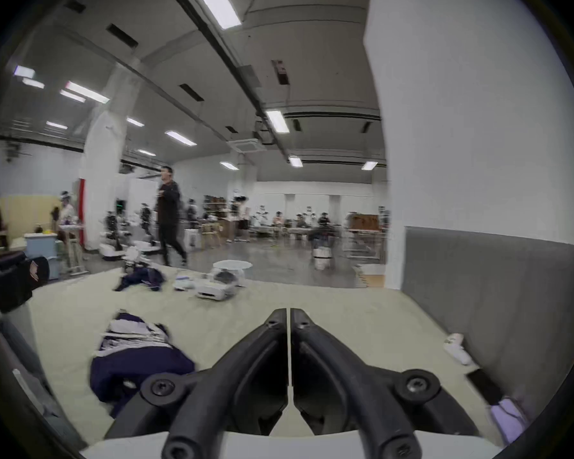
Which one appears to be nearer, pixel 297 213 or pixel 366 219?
pixel 366 219

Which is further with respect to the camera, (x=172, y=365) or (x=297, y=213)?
(x=297, y=213)

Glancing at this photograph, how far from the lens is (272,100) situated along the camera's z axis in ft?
17.71

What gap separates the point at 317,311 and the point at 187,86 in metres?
7.19

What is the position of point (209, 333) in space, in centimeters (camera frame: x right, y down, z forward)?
(-26.2, 34.7, 51.4)

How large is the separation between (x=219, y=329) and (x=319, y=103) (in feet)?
22.11

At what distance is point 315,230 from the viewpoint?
3092 mm

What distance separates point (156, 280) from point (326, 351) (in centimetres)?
107.5

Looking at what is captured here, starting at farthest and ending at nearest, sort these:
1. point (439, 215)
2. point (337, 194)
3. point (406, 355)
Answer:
point (337, 194) → point (439, 215) → point (406, 355)

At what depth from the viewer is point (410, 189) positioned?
0.98 m

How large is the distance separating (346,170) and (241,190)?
4.67 metres

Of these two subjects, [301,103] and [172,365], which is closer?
[172,365]

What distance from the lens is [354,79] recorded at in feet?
13.40

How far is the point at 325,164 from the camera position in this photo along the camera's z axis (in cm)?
747.3

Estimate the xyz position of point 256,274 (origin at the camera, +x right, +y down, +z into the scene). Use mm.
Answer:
(-490, 712, 2817)

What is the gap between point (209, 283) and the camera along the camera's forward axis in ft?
2.59

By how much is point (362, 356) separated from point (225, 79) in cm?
680.2

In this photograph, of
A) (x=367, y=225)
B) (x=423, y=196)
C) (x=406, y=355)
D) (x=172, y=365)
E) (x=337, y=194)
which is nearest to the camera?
(x=172, y=365)

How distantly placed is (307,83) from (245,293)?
6241 mm

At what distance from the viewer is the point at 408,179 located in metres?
1.00

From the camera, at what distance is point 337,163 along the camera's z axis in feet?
24.43

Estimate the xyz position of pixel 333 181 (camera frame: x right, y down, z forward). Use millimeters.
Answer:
(1961, -2035, 7330)

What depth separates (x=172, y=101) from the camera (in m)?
3.75
